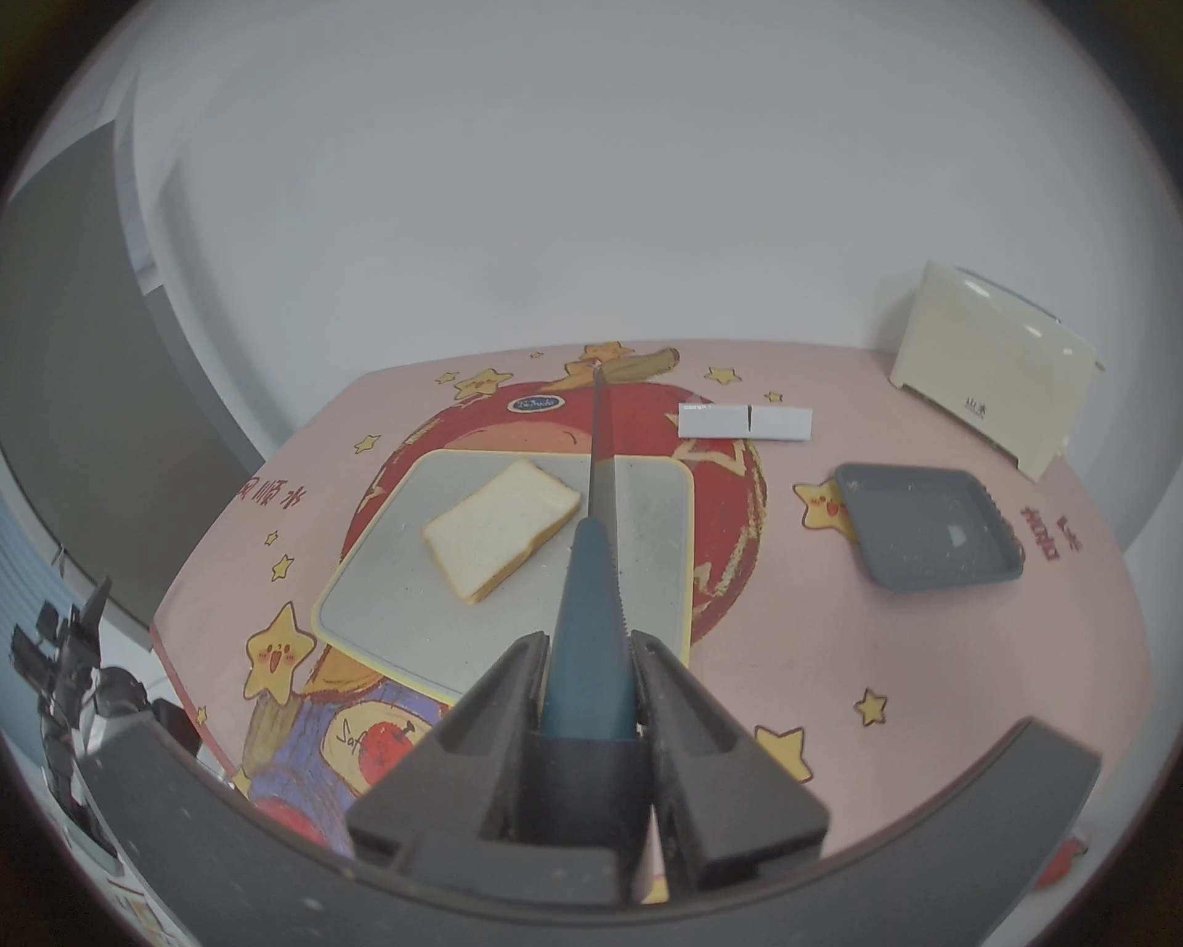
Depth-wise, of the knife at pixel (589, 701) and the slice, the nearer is the knife.
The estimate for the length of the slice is 10.0 centimeters.
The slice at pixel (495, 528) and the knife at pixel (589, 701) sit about 16.2 centimeters from each other.
